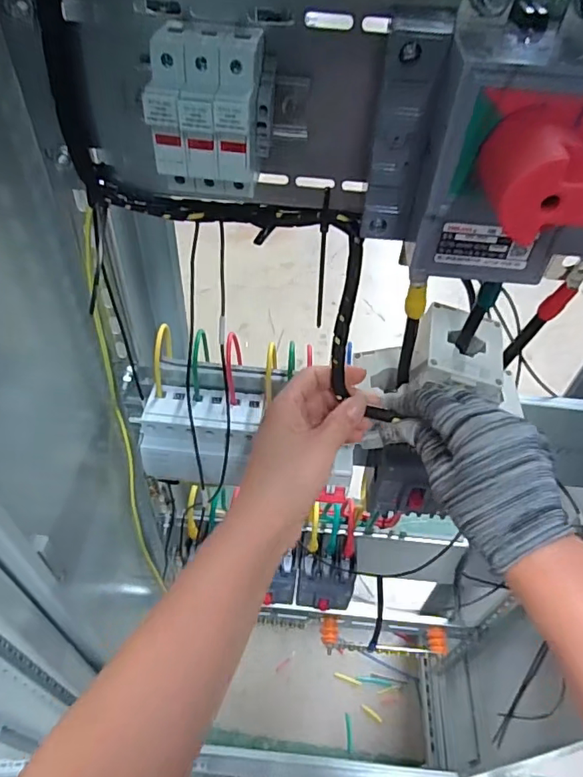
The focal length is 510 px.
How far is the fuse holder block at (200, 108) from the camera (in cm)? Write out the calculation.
Edge pixels: (206, 23), (206, 190)
Actual size ≈ 9.3 cm
Apparent size = 190 - 23 = 167 px
Distance = focal length × actual size / apparent size = 510 × 9.3 / 167 = 28.4 cm
